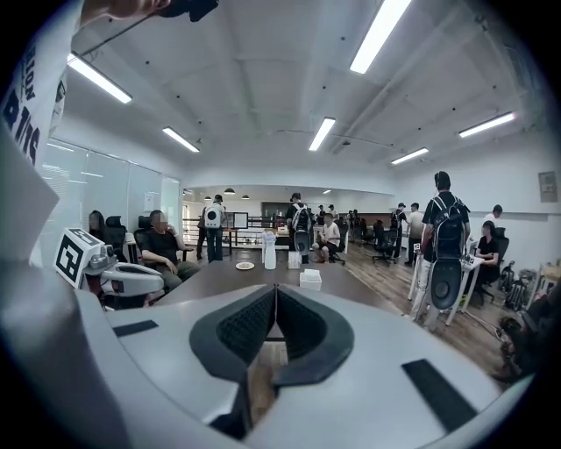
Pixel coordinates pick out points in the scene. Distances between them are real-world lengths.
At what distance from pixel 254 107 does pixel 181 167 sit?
3216 millimetres

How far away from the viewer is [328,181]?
4089 mm

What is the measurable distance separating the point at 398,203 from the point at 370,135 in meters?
2.82

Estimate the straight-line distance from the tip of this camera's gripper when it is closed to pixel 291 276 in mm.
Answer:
911

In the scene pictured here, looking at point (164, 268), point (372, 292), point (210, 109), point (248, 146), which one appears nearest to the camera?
point (372, 292)

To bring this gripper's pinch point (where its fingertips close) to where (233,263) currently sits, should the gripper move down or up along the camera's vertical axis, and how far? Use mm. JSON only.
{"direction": "down", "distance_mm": 324}

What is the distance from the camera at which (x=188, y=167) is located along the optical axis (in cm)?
404.0

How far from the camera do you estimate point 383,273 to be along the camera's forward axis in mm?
2434

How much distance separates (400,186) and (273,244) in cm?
555.9

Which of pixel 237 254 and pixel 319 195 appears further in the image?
pixel 319 195

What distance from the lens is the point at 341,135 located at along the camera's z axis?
3.10m

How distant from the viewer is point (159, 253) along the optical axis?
1.25 m

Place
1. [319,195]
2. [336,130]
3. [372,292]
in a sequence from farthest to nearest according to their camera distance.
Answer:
1. [319,195]
2. [336,130]
3. [372,292]

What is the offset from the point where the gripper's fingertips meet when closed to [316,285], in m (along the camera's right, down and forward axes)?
(0.235, 0.318, 0.611)

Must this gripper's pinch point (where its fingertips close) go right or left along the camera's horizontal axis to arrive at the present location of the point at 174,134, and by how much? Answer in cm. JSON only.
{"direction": "left", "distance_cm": 215.2}

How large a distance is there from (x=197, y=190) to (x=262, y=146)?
3.10m

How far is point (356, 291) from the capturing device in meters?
0.70

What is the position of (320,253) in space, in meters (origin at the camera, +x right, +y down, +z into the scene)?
(1.073, 0.805, 3.221)

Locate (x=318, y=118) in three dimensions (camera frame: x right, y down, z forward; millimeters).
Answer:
(999, -2532, 2704)

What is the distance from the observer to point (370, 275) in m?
2.40

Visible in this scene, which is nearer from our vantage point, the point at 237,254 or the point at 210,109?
the point at 210,109

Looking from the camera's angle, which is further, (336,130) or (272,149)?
(272,149)

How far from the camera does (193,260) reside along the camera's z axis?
3027mm

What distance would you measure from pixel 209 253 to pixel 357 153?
5333 millimetres

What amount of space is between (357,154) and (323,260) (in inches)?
146.18

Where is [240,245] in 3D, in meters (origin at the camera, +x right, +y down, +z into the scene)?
(-1.325, 0.820, 4.593)

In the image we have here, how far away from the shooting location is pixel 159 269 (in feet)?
3.71
